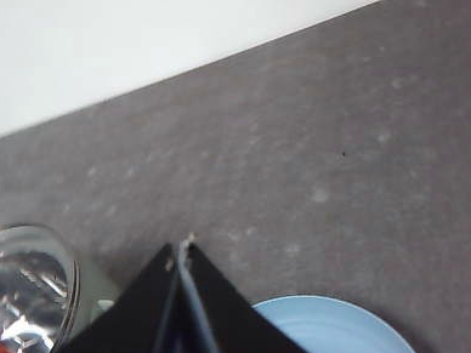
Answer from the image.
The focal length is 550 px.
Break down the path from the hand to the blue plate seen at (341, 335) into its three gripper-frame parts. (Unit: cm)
11.8 centimetres right, 19.6 centimetres down, 20.8 centimetres forward

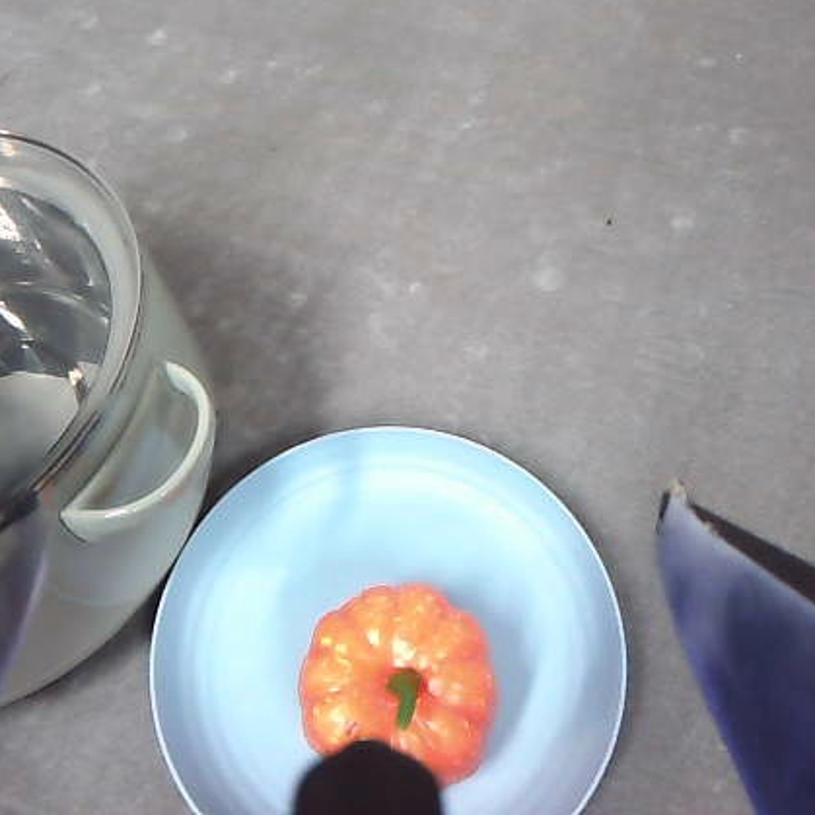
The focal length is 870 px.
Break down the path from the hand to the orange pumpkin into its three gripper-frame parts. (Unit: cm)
1.7 centimetres right, 16.1 centimetres down, 14.7 centimetres forward

